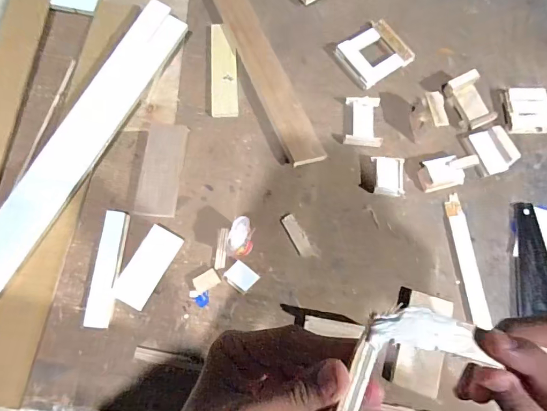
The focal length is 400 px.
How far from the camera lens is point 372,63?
807mm

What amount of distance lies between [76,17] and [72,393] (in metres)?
0.737

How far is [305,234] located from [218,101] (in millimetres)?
314

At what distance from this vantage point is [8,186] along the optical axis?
73.8cm

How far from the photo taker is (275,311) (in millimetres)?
669

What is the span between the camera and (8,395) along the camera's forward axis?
0.619m

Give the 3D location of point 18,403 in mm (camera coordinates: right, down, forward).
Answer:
(-414, 321, 629)

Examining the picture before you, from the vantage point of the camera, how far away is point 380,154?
74.8 cm

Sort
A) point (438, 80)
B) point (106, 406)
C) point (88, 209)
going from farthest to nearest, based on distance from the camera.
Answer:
point (438, 80), point (88, 209), point (106, 406)

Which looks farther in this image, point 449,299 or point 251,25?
point 251,25

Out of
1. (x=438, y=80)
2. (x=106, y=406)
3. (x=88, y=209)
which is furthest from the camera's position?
(x=438, y=80)

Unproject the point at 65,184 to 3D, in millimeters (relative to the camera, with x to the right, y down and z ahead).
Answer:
(-383, -38, 719)

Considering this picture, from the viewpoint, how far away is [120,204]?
0.716 m

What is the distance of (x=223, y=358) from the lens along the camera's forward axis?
236 mm

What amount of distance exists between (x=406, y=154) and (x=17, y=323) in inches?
29.41

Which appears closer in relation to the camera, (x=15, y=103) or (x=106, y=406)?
(x=106, y=406)

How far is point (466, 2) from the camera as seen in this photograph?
0.834 meters

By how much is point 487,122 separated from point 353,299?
1.339 feet

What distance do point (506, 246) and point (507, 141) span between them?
0.610 feet

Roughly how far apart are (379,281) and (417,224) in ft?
0.407

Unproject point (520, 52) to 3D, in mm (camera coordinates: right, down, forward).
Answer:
(493, -306, 821)

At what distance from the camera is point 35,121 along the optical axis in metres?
0.790

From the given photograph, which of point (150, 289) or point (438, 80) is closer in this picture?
point (150, 289)
